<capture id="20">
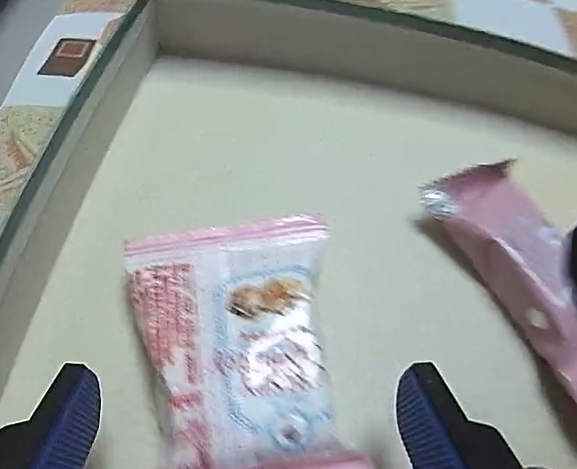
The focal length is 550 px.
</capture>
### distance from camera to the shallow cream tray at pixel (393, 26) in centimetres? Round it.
Its depth is about 19 centimeters.

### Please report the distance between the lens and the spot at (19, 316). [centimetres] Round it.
14 centimeters from the camera.

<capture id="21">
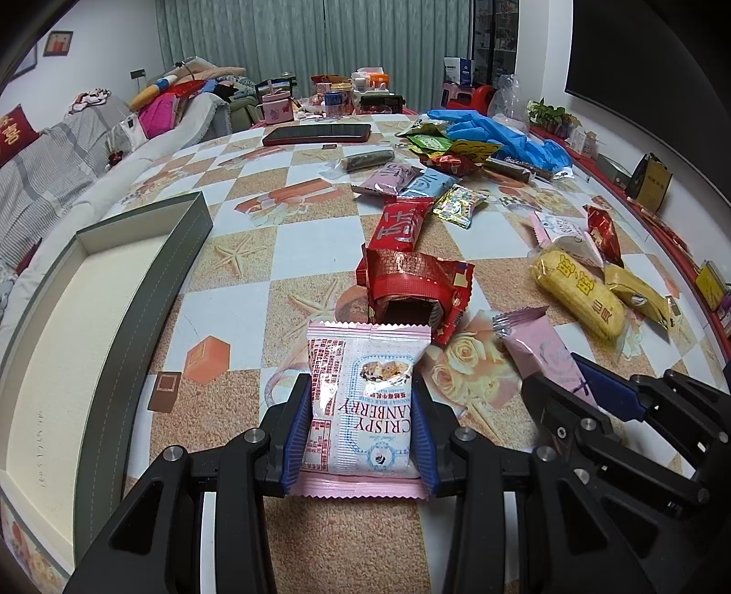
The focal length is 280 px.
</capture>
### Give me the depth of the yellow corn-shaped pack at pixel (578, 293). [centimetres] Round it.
Close to 14 centimeters.

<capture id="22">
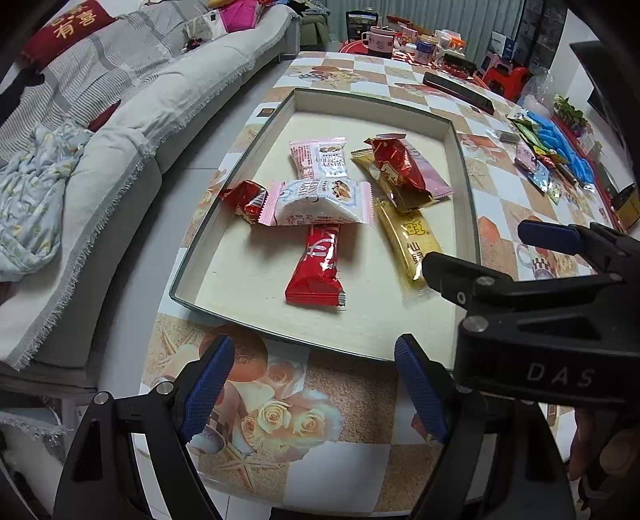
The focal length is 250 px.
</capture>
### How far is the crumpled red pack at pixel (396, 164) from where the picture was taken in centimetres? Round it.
Estimated at 17 centimeters.

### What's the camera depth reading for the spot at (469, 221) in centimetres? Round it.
Its depth is about 18 centimeters.

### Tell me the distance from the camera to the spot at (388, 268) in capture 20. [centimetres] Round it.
Estimated at 17 centimeters.

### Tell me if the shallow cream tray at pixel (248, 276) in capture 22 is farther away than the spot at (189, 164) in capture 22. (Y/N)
N.

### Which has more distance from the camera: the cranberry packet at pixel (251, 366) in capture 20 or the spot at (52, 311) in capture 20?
The spot at (52, 311) in capture 20.

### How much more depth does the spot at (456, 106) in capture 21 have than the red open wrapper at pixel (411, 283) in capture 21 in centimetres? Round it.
The spot at (456, 106) in capture 21 is 179 centimeters farther back.

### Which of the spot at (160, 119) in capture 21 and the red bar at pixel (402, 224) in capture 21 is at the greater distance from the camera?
The spot at (160, 119) in capture 21, it's more distant.

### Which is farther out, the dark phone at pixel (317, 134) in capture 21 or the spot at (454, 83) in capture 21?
Probably the spot at (454, 83) in capture 21.

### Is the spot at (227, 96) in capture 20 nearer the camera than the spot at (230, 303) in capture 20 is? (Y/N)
N.

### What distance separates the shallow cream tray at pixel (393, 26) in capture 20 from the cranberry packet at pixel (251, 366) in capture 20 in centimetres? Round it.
Approximately 13 centimeters.

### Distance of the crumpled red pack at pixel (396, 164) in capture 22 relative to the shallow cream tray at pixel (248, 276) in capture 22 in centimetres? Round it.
My estimate is 15 centimeters.

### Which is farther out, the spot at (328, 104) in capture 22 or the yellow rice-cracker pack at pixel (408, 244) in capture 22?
The more distant is the spot at (328, 104) in capture 22.

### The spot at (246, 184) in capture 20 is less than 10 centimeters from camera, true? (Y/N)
N.

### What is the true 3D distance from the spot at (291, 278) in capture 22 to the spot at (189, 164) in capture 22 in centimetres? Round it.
Roughly 112 centimeters in a straight line.

